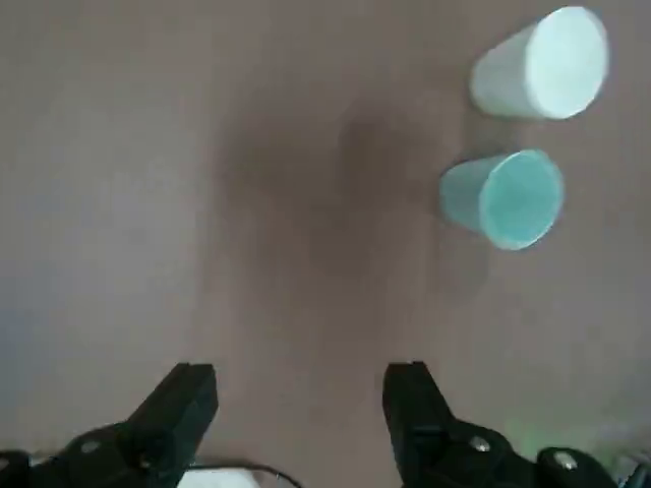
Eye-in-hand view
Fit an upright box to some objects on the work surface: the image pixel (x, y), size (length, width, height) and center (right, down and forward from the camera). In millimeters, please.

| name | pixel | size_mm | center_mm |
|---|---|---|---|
| white cup | [554, 67] | [77, 74, 85] | [172, -145, 334] |
| teal cup | [515, 199] | [75, 73, 81] | [146, -43, 349] |

